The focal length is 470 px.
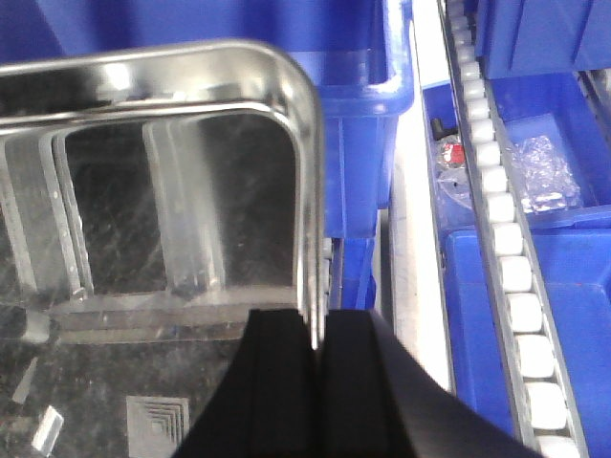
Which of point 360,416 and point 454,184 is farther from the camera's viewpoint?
point 454,184

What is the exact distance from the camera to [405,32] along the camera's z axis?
0.311 metres

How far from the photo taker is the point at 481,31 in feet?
1.748

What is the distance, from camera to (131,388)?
0.757 ft

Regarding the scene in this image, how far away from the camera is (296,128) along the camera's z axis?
0.204 meters

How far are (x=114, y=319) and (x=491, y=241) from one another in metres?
0.319

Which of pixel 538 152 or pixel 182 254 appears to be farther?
pixel 538 152

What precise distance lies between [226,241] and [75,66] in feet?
0.328

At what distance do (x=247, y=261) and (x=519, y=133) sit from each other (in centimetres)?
109.6

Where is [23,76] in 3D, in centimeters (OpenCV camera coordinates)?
(-12.0, -6.5, 20.1)

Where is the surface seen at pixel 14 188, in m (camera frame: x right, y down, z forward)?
(-0.153, -0.021, 0.250)

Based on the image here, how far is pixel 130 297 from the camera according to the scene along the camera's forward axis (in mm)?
253

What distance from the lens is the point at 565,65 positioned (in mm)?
531

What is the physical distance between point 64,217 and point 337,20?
439 mm

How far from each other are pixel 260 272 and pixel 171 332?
5.7 centimetres

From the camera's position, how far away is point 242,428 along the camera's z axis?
77 millimetres

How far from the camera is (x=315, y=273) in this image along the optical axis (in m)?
0.138

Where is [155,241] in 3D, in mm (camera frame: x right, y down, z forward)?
(-79, 7, 251)

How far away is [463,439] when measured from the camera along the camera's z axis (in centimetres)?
6.8

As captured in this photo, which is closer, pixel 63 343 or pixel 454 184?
pixel 63 343

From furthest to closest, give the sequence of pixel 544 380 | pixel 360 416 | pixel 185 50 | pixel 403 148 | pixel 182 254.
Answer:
1. pixel 403 148
2. pixel 544 380
3. pixel 182 254
4. pixel 185 50
5. pixel 360 416

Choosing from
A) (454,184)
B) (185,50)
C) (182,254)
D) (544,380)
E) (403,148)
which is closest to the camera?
(185,50)

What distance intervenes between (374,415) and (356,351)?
0.019 metres
